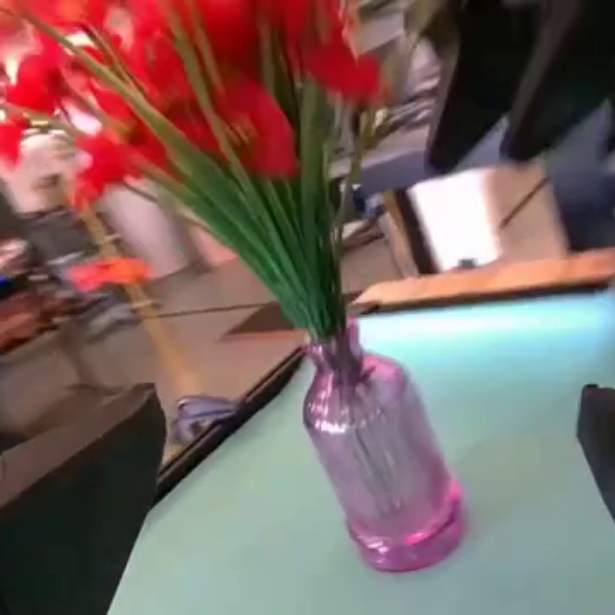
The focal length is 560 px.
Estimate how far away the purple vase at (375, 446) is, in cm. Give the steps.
True size ≈ 12.7 cm
Opposite edges: (328, 342), (430, 566)
Size in the image = √((430 - 328)² + (566 - 342)²) = 246 px
Depth = focal length × true size / size in the image = 560 × 12.7 / 246 = 28.9 cm
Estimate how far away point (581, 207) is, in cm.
69.1
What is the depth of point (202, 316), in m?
4.110
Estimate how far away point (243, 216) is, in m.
0.214
